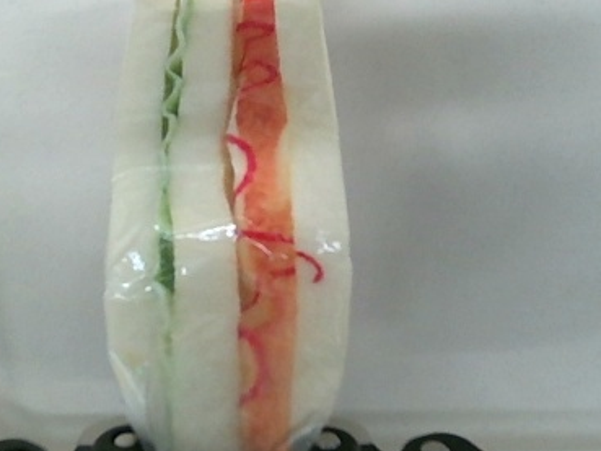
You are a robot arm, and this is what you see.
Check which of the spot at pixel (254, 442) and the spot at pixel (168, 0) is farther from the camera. the spot at pixel (168, 0)
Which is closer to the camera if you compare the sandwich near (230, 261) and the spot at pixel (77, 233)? the sandwich near (230, 261)
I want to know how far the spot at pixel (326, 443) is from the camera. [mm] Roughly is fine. 118 millimeters
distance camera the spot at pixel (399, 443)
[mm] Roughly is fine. 303 millimeters
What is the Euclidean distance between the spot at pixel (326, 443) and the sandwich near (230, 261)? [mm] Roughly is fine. 39 millimeters
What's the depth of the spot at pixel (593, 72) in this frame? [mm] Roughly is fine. 230 millimeters
